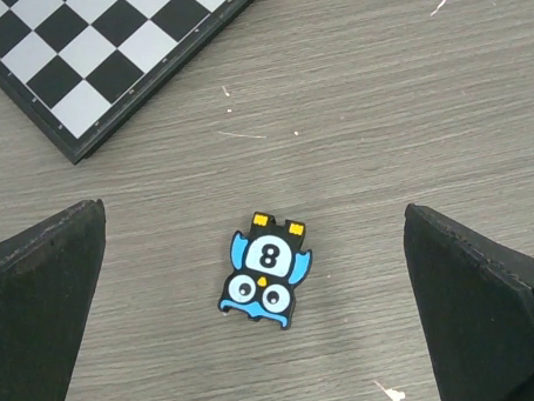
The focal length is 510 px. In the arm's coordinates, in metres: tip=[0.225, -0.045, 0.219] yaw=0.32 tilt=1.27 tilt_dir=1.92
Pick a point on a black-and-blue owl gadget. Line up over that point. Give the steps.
Black-and-blue owl gadget: at (270, 260)
Going straight down, the gripper lands at: (289, 293)
Offset right in the image ≈ -0.012 m
Offset up in the image ≈ 0.022 m
Image right, in the arm's axes = (cos(yaw), sin(yaw)) = (cos(0.32), sin(0.32)) = (0.949, 0.315)
Image up, in the arm's axes = (-sin(yaw), cos(yaw)) = (-0.315, 0.949)
Move = offset right * image right + offset up * image up = -0.012 * (0.949, 0.315) + 0.022 * (-0.315, 0.949) = (-0.018, 0.017) m
Target = tip + move = (0.225, -0.045) + (-0.018, 0.017) = (0.207, -0.028) m
Length of the move = sqrt((-0.018)^2 + 0.017^2) = 0.025 m
Already lined up (within 0.02 m)? 0.025 >= 0.02, so no
